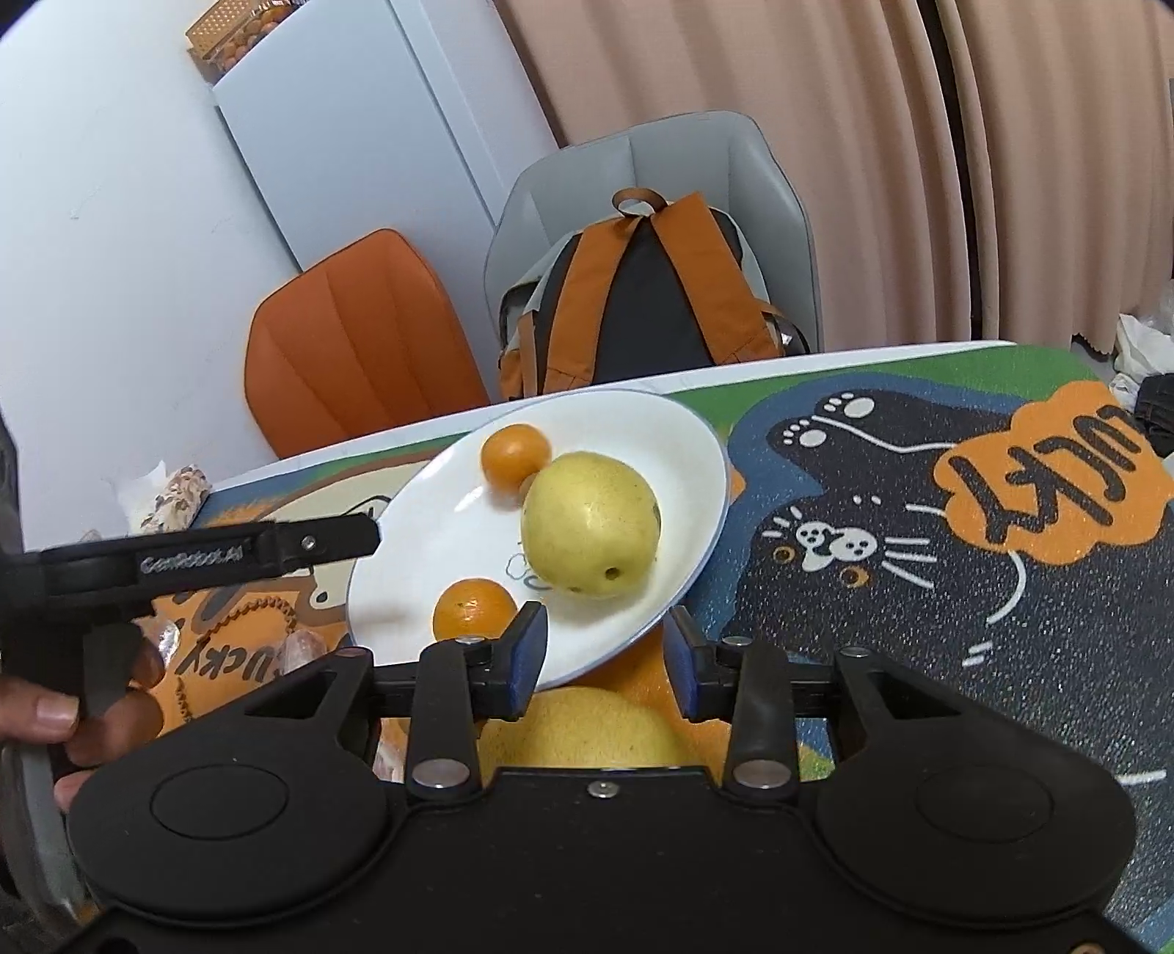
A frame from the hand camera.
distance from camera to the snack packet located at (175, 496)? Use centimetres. Around 55 centimetres.
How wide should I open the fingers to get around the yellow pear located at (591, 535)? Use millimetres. Around 61 millimetres.
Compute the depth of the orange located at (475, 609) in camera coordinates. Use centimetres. Around 22 centimetres.
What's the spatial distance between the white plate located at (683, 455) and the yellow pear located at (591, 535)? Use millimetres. Around 81 millimetres.
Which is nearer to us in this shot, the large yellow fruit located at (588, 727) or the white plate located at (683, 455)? The large yellow fruit.
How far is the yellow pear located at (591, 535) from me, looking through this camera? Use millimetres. Around 220 millimetres.
